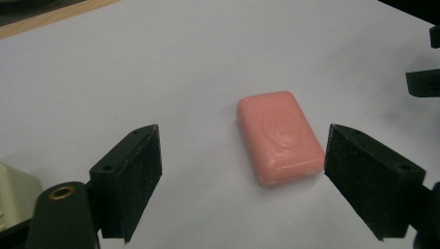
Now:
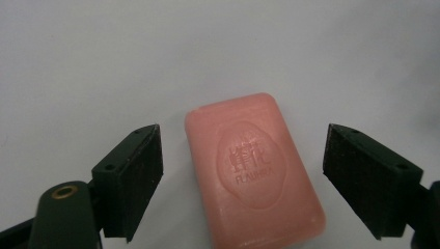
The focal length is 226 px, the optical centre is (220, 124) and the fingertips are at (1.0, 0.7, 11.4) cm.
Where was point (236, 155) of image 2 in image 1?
[273, 122]
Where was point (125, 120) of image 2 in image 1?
[191, 109]
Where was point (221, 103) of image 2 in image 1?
[261, 95]
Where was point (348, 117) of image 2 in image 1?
[339, 113]
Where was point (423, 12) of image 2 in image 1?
[388, 51]
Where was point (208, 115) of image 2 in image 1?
[253, 101]
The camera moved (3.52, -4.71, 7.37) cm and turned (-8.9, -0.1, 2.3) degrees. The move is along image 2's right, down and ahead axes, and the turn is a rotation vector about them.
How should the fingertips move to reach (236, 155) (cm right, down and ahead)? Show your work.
In image 1: (273, 122)
Lens distortion: small
Without the rotation = (273, 122) rotated by (8.9, 0.1, -2.3) degrees = (273, 84)
Parallax in y = 84 - 155 = -71 px
Pixels from centre = 84 - 124 = -40 px
Depth = (focal length × move down - pixels from centre × move ahead) / parallax = (226 × (-4.71) - (-40) × 7.37) / (-71) = (-1064.46 - (-294.8)) / (-71) = -769.66 / (-71) = 10.8 cm
Right of the camera = (x - centre x) × depth / focal length = (236 - 220) × 10.8 / 226 = 0.8 cm
Down from the camera = (y - centre y) × depth / focal length = (155 - 124) × 10.8 / 226 = 1.5 cm
From the fingertips = (right, down, depth) - fingertips = (0.8, 1.5, 10.8) - (1.0, 0.7, 11.4) = (-0.2, 0.8, -0.6) cm
Is that point where the fingertips would close? yes
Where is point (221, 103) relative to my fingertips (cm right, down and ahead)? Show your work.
In image 1: (261, 95)
Lens distortion: small
Without the rotation = (261, 95) rotated by (8.9, 0.1, -2.3) degrees = (261, 57)
Parallax in y = 57 - 103 = -46 px
Pixels from centre = 57 - 124 = -67 px
Depth = (focal length × move down - pixels from centre × move ahead) / parallax = (226 × (-4.71) - (-67) × 7.37) / (-46) = (-1064.46 - (-493.79)) / (-46) = -570.67 / (-46) = 12.4 cm
Right of the camera = (x - centre x) × depth / focal length = (221 - 220) × 12.4 / 226 = 0.1 cm
Down from the camera = (y - centre y) × depth / focal length = (103 - 124) × 12.4 / 226 = -1.2 cm
From the fingertips = (right, down, depth) - fingertips = (0.1, -1.2, 12.4) - (1.0, 0.7, 11.4) = (-0.9, -1.9, 1.0) cm
Is that point where the fingertips would close? maybe
